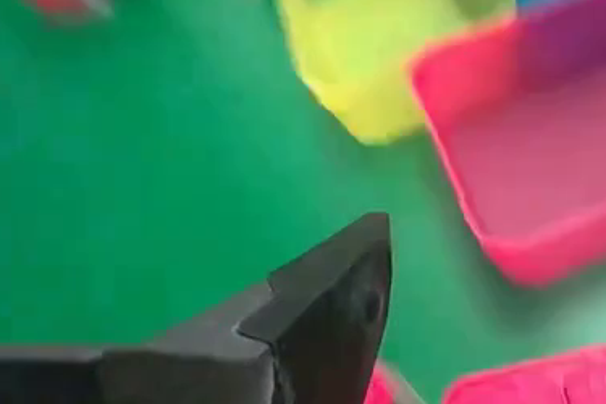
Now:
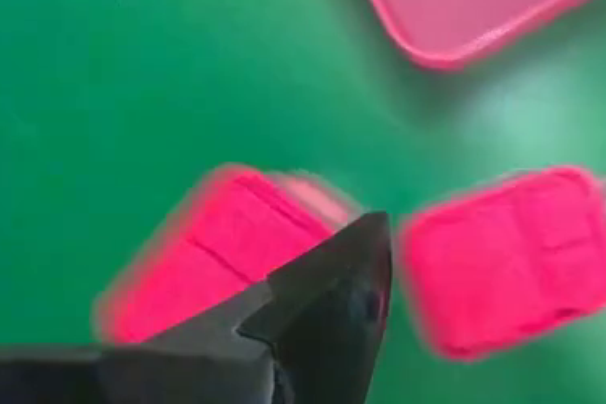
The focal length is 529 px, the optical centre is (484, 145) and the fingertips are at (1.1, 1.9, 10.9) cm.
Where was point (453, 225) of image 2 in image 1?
[493, 383]
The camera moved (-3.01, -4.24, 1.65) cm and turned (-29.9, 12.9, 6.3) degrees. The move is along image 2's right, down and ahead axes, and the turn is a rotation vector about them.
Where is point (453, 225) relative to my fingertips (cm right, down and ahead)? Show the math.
Same point in image 1: (493, 383)
Lens distortion: small
Without the rotation = (493, 383) rotated by (29.9, -12.9, -6.3) degrees = (384, 98)
Shift in y = 98 - 225 = -127 px
Pixels from centre = 98 - 145 = -47 px
Depth = (focal length * move down - pixels from centre * move ahead) / shift = (529 * (-4.24) - (-47) * 1.65) / (-127) = (-2242.96 - (-77.55)) / (-127) = -2165.41 / (-127) = 17.1 cm
Right of the camera = (x - centre x) * depth / focal length = (453 - 484) * 17.1 / 529 = -1.0 cm
Down from the camera = (y - centre y) * depth / focal length = (225 - 145) * 17.1 / 529 = 2.6 cm
Offset = (right, down, depth) - fingertips = (-1.0, 2.6, 17.1) - (1.1, 1.9, 10.9) = (-2.1, 0.7, 6.2) cm
Between the fingers? no
